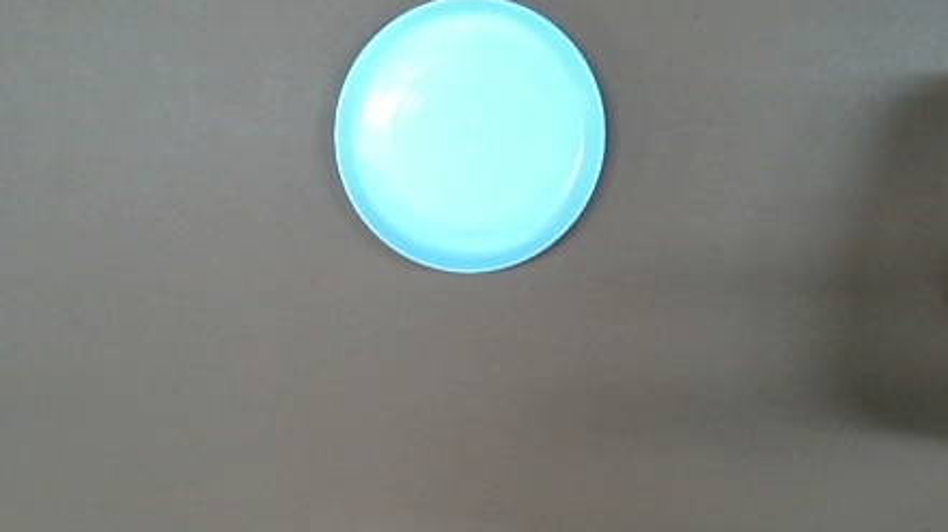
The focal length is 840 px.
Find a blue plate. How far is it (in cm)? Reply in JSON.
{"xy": [470, 130], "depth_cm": 57.8}
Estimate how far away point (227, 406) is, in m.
0.635
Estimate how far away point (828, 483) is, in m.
0.623
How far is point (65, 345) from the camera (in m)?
0.632
